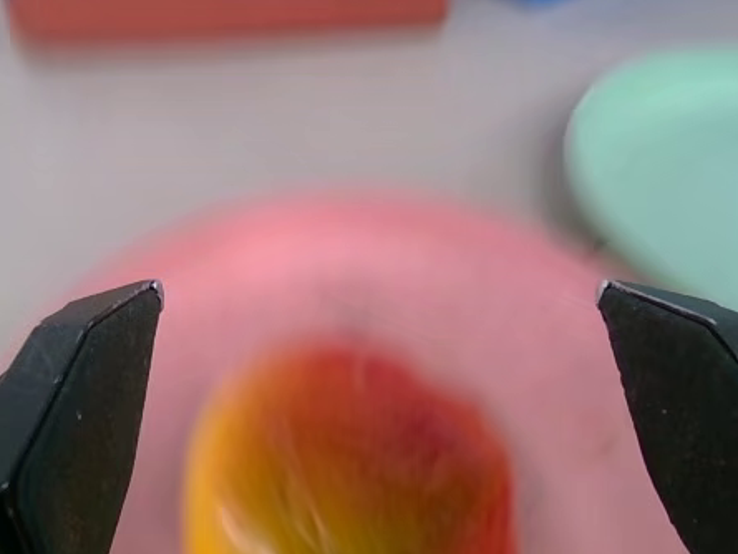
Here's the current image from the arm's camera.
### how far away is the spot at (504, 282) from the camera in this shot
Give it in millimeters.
222 millimeters

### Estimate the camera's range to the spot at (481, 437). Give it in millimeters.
147 millimeters

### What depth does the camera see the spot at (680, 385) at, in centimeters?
8.5 centimeters

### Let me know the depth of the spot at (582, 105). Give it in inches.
11.5 inches

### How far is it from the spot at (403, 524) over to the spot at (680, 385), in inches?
2.6 inches

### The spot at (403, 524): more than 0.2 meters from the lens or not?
no

